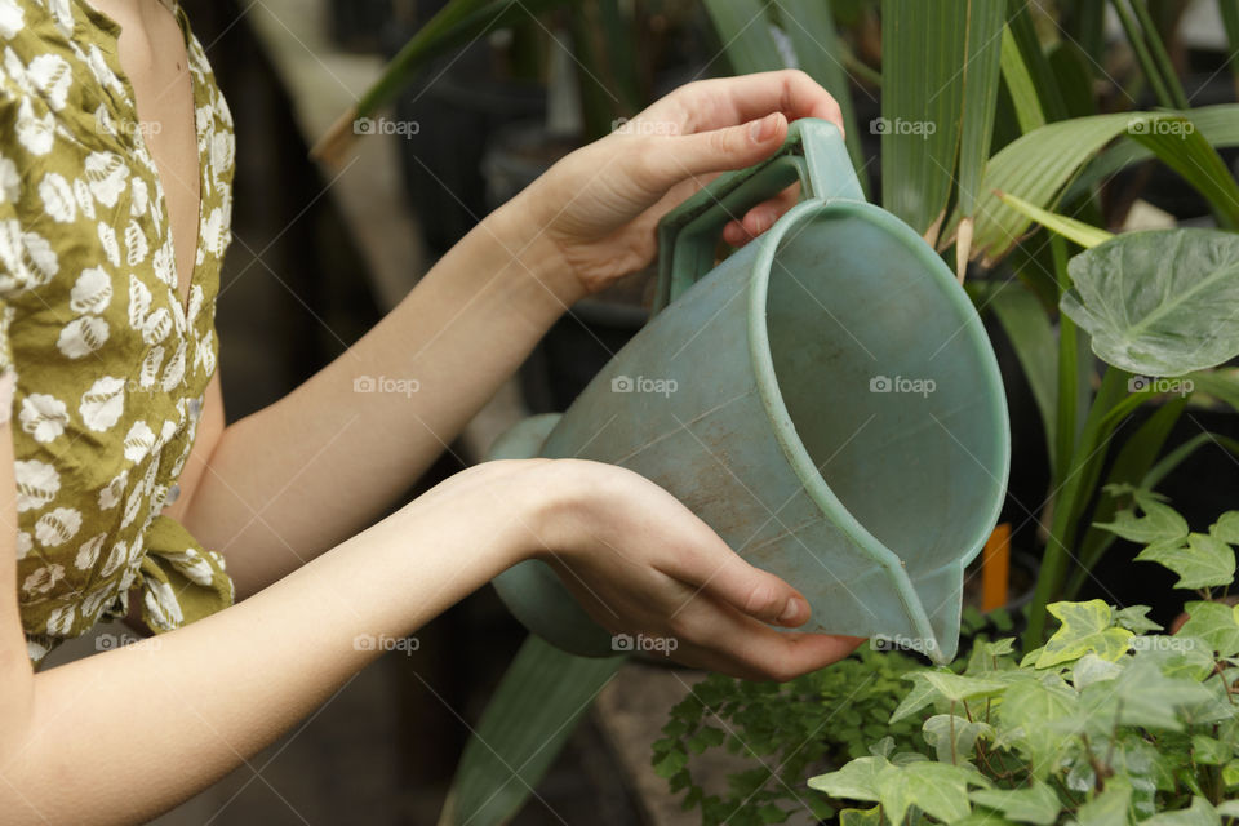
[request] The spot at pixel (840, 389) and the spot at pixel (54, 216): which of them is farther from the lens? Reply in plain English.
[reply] The spot at pixel (840, 389) is further.
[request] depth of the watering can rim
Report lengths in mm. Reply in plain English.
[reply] The camera is 887 mm from the watering can rim.
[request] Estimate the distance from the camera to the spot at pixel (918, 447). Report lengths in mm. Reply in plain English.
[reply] 1021 mm.
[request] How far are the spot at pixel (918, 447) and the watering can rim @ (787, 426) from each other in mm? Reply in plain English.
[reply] Around 161 mm, point to point.
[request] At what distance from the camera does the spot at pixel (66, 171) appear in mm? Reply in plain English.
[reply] 925 mm.
